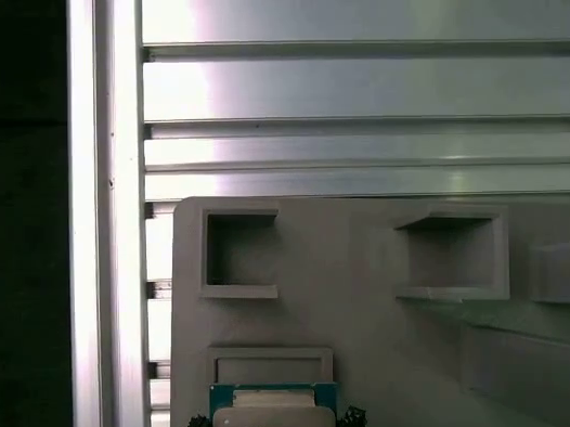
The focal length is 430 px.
object width the grey fixture block at (456, 241) - 4.6 cm
distance from camera to the grey fixture block at (456, 241) - 20.1 cm
